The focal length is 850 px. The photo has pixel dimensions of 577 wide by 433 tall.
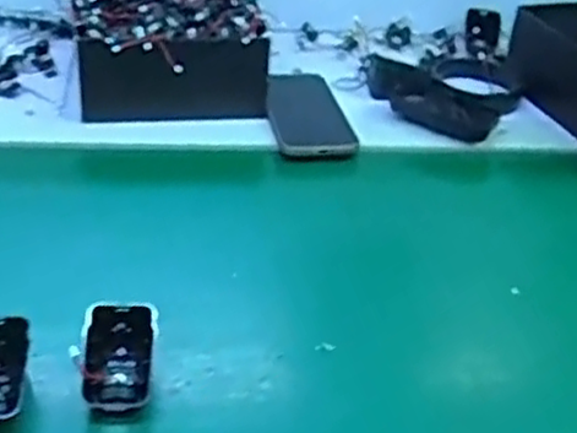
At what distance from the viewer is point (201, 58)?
2.528 feet

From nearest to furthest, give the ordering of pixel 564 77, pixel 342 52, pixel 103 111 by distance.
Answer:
1. pixel 103 111
2. pixel 564 77
3. pixel 342 52

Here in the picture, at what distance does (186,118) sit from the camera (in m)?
0.791

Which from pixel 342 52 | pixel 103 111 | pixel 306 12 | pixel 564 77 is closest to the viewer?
pixel 103 111

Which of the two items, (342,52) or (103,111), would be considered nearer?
(103,111)

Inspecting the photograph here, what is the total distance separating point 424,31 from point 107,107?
46.9 cm

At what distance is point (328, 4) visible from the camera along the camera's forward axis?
1.128 metres

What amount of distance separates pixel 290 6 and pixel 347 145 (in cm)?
39.9

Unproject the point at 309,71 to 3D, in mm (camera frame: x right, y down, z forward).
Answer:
(24, -165, 968)

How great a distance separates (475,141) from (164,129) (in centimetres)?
30.4

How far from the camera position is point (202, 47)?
768mm

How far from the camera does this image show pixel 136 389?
1.755ft

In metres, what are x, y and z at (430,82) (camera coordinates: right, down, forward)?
(0.153, -0.144, 0.915)

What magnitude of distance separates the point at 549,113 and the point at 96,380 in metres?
0.588

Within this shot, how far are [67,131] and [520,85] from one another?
498 mm

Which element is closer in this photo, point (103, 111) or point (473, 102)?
point (103, 111)

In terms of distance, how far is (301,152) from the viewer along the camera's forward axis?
0.794 metres

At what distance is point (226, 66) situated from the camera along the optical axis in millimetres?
779

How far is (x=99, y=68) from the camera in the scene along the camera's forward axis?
30.31 inches

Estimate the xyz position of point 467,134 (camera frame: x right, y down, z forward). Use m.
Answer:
(0.177, -0.081, 0.841)

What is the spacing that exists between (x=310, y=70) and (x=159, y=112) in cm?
24.3

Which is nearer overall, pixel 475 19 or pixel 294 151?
pixel 294 151

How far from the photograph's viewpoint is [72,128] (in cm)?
80.9
